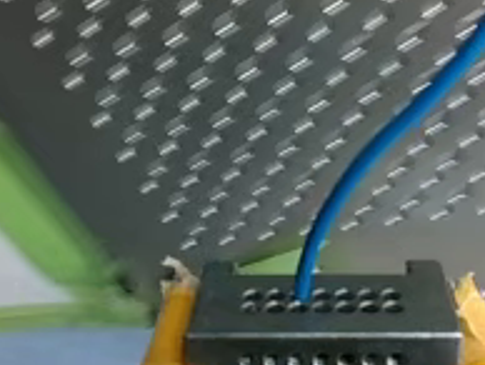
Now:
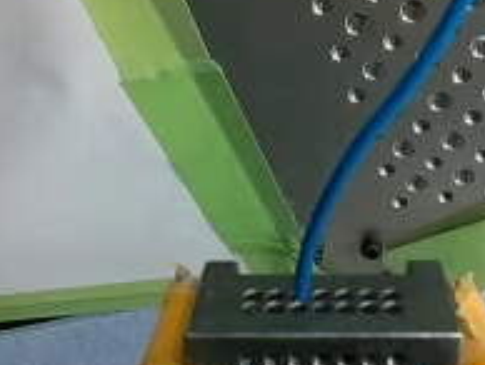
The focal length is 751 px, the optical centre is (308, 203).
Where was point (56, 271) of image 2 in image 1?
out of view
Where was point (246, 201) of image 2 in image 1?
[57, 241]
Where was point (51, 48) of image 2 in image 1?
out of view
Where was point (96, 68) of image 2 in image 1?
out of view
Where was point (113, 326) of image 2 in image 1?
out of view
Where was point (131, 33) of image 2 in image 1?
out of view
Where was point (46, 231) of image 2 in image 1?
out of view
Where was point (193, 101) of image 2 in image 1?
out of view
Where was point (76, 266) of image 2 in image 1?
out of view
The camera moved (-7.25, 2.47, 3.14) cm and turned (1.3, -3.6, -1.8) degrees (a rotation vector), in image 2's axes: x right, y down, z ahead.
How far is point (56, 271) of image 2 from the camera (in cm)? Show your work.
In image 1: out of view, so can't triangulate
Depth by eye: about 42.5 cm
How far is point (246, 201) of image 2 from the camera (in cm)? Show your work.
In image 1: (57, 241)
Lens distortion: small
With the camera's turn undone = (57, 241) rotated by (-1.3, 3.6, 1.8) degrees = (107, 250)
Disparity in x = 107 - 246 = -139 px
Pixels from centre = 107 - 308 = -201 px
Depth = (focal length * move right - pixels from centre * move ahead) / disparity = (751 * (-7.25) - (-201) * 3.14) / (-139) = (-5444.75 - (-631.14)) / (-139) = -4813.61 / (-139) = 34.6 cm
